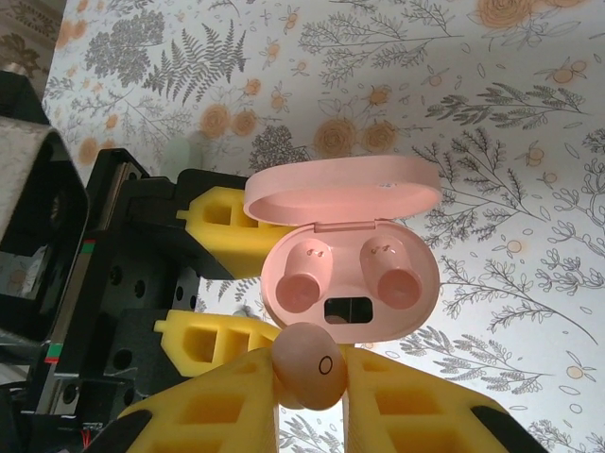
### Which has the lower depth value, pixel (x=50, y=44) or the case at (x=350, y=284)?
the case at (x=350, y=284)

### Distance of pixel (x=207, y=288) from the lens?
381mm

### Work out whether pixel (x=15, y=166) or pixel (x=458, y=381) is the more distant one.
pixel (x=458, y=381)

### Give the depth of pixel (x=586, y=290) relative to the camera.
244mm

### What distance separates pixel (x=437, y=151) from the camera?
299mm

